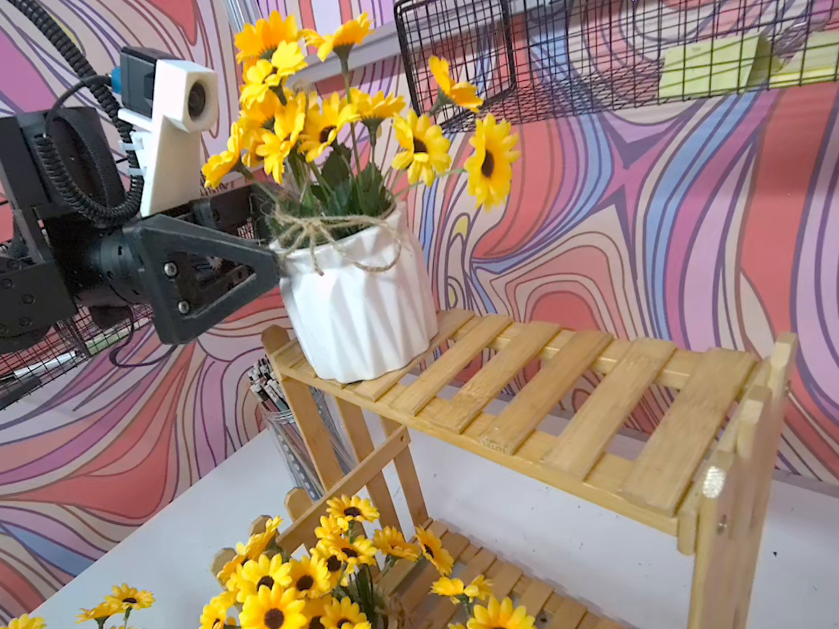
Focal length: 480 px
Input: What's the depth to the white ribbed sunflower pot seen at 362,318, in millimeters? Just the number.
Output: 278
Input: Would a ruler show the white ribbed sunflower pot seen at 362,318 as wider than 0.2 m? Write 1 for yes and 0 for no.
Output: 0
